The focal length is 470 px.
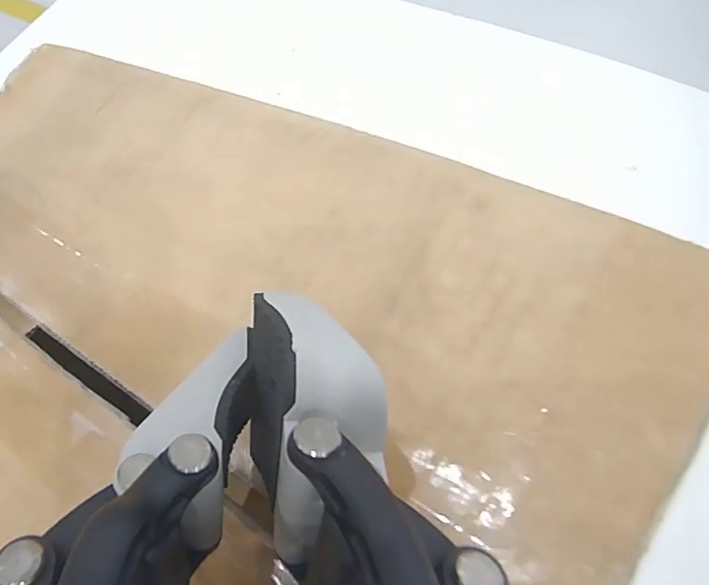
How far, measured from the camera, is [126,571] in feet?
0.19

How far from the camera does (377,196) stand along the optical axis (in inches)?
6.14

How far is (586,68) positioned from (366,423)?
0.39 m

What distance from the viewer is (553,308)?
0.435ft

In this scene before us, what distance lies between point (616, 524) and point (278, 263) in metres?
0.11

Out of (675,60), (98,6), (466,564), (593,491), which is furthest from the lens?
(675,60)

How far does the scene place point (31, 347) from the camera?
141 mm

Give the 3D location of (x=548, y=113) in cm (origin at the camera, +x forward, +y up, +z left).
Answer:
(36.9, 12.7, -13.6)

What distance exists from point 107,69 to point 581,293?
0.703ft

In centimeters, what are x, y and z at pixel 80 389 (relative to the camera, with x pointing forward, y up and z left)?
(13.3, -3.0, 8.7)

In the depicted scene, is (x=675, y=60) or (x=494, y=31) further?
(x=675, y=60)

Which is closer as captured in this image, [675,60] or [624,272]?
[624,272]

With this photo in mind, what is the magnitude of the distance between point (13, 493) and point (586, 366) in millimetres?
163

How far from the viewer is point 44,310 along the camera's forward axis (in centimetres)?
15.1

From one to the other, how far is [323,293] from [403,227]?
0.03m

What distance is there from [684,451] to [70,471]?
15.8cm

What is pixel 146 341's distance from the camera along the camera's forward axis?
142mm

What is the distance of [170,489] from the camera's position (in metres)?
0.07

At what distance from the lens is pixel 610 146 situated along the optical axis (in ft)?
1.15

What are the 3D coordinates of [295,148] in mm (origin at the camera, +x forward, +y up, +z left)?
(169, 51, 22)

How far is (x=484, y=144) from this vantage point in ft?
1.19

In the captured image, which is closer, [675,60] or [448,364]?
[448,364]

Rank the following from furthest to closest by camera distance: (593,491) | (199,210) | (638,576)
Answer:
(638,576)
(199,210)
(593,491)
